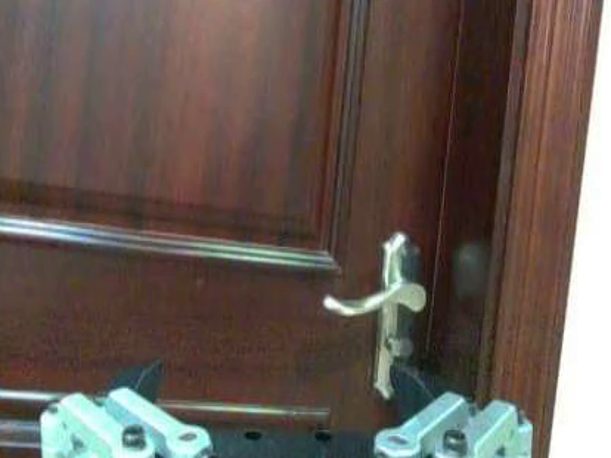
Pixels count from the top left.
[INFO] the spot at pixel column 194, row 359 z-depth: 509 millimeters
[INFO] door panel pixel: column 143, row 50
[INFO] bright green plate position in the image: bright green plate not visible
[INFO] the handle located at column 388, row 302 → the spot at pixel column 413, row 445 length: 392 millimeters
